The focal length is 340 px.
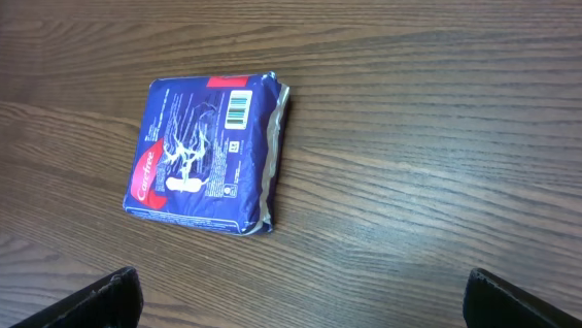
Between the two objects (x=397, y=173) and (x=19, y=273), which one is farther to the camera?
(x=19, y=273)

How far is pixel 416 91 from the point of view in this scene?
27.8cm

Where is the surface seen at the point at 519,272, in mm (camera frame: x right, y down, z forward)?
(160, 76, 227)

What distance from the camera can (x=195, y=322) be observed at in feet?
0.994

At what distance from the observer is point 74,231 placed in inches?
14.80

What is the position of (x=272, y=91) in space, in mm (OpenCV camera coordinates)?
(-15, -59, 272)

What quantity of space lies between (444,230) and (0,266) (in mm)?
493

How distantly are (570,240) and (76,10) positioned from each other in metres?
0.600

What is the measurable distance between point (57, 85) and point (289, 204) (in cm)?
36.4

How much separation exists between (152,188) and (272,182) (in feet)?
0.326

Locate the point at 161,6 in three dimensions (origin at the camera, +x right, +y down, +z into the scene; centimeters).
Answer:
(-15.6, -19.0, 40.5)

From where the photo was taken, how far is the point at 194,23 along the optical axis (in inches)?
15.00

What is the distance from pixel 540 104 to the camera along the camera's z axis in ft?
0.801

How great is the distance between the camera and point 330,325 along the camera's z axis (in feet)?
0.862

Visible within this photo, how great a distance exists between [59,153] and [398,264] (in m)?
0.407

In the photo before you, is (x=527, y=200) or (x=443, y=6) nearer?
(x=527, y=200)

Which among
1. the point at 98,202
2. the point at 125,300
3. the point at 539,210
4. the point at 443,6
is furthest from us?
the point at 98,202

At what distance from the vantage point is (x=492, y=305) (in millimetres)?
79

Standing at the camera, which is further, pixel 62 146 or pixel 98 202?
pixel 62 146

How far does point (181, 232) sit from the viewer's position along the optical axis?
1.074ft

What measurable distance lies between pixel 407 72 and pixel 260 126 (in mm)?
136

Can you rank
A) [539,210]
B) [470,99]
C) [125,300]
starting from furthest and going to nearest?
[470,99], [539,210], [125,300]

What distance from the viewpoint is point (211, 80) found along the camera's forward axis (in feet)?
0.931
